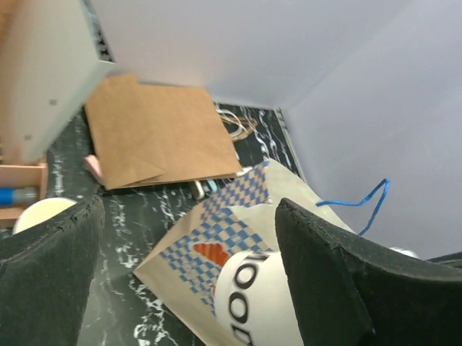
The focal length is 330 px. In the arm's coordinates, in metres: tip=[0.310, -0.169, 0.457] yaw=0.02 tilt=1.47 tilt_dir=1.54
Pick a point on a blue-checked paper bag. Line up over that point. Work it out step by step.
Blue-checked paper bag: at (225, 226)
Where the gripper would land: (42, 323)
Gap right in the image ≈ 0.151 m
Gap up in the image ≈ 0.089 m
Image right, in the arm's axes = (cos(yaw), sin(yaw)) = (cos(0.02), sin(0.02)) = (1.000, 0.020)
Image up, in the arm's axes = (-sin(yaw), cos(yaw)) = (-0.020, 1.000)
Move = gap right × image right + gap up × image up = 0.151 × (1.000, 0.020) + 0.089 × (-0.020, 1.000) = (0.149, 0.092) m
New position = tip + move = (0.310, -0.169) + (0.149, 0.092) = (0.459, -0.077) m
Length of the move = √(0.149² + 0.092²) = 0.175 m
Lined up before the move (within 0.02 m)? 0.175 ≥ 0.02, so no
